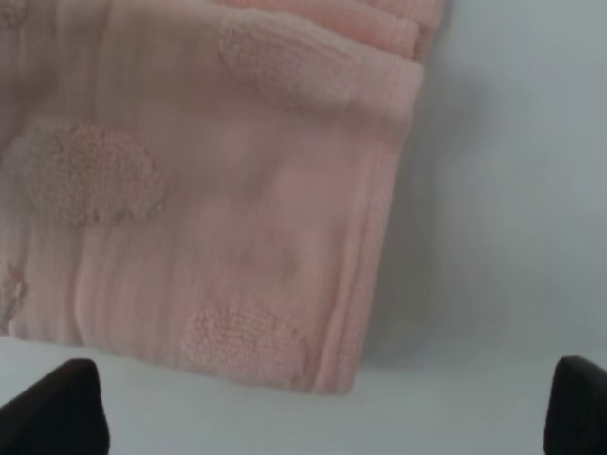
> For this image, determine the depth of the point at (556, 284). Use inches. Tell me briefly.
The z-distance from the camera to the point at (556, 284) is 7.9 inches.
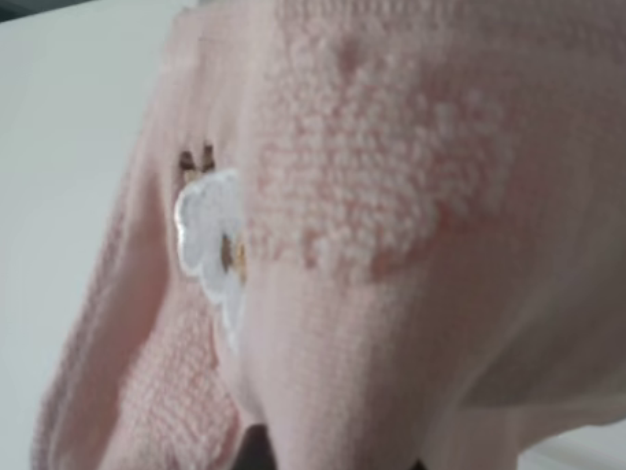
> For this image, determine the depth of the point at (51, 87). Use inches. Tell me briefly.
The z-distance from the camera to the point at (51, 87) is 23.8 inches.
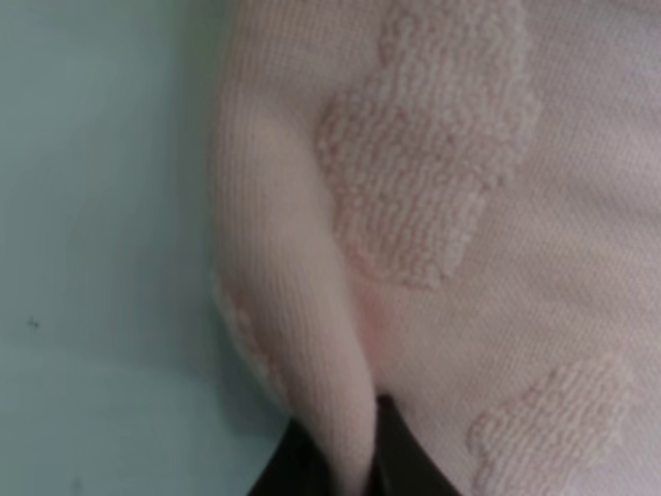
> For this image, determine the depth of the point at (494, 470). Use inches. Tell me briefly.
The z-distance from the camera to the point at (494, 470) is 4.3 inches.
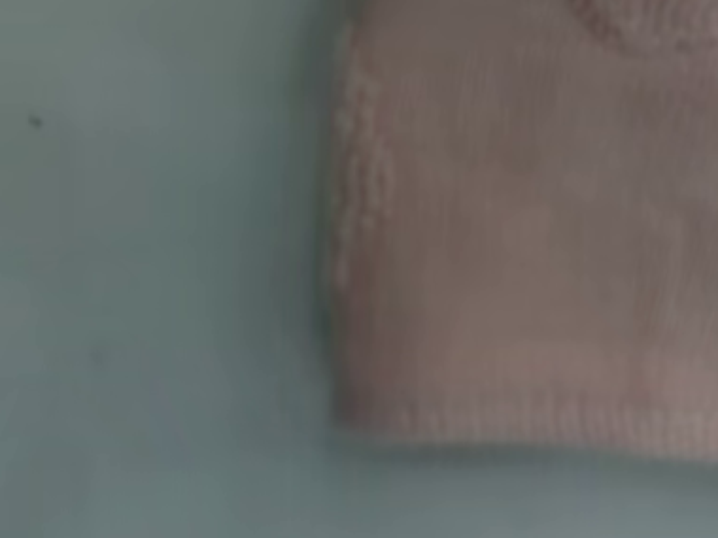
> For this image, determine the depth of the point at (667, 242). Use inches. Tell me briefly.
The z-distance from the camera to the point at (667, 242) is 6.0 inches.
